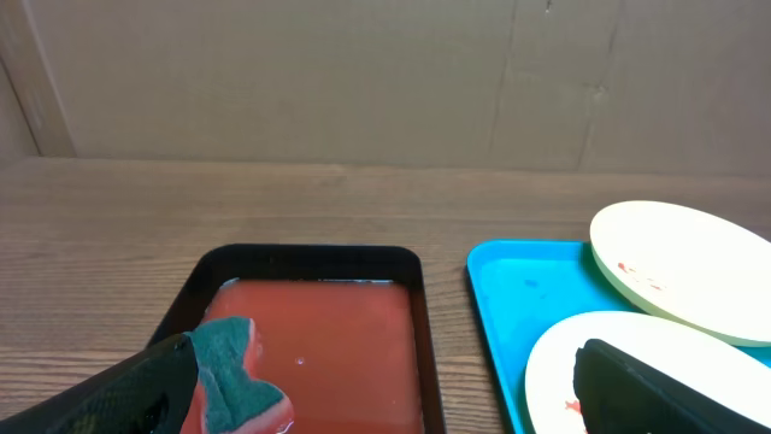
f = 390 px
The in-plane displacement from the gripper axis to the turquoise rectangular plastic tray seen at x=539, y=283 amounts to 0.14 metres to the right and 0.15 metres down.
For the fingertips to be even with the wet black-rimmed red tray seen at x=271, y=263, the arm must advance 0.23 metres.
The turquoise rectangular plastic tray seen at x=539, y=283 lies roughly 0.31 metres from the fingertips.
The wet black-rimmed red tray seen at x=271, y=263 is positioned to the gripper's left.
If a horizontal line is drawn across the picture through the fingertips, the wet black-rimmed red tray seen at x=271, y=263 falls above it.
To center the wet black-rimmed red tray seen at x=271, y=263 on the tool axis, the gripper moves 0.10 metres to the left and 0.12 metres down.
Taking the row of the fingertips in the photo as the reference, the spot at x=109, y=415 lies below it.
